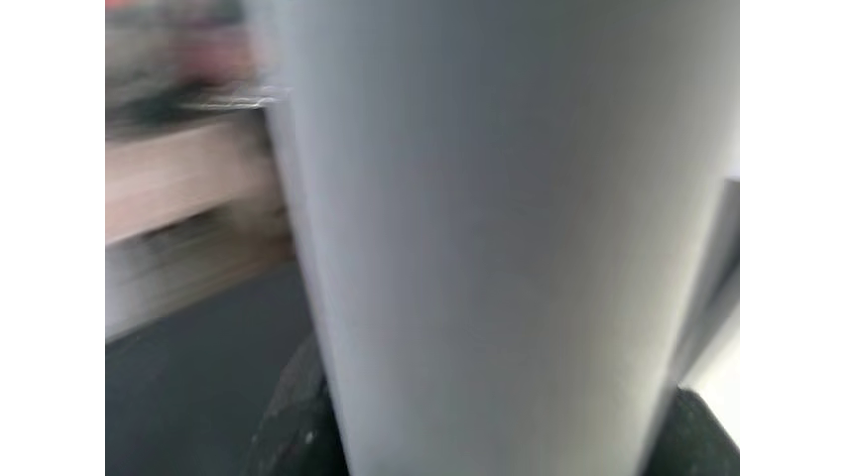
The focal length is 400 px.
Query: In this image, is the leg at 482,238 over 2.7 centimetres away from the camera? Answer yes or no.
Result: Yes
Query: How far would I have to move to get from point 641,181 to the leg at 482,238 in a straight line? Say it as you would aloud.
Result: Two centimetres
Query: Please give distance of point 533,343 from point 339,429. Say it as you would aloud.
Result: Four centimetres
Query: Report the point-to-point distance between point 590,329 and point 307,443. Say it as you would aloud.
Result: Five centimetres
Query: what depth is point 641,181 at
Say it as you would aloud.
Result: Five centimetres
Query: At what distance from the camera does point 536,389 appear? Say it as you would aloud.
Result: Six centimetres
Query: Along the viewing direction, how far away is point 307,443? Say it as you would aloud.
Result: Six centimetres
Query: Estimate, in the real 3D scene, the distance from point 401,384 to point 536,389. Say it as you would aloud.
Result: Two centimetres
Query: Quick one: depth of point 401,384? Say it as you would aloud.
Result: Six centimetres
